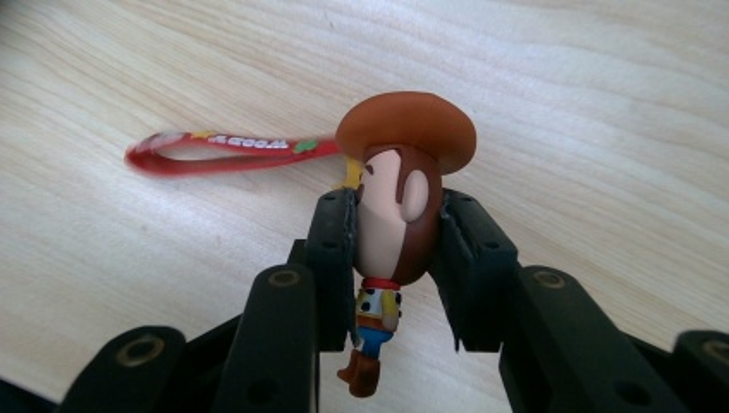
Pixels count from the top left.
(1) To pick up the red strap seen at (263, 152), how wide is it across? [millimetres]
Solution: 16 millimetres
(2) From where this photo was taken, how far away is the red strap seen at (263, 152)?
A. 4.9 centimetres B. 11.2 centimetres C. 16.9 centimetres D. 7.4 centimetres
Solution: C
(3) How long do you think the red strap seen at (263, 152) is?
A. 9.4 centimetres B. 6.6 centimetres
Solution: A
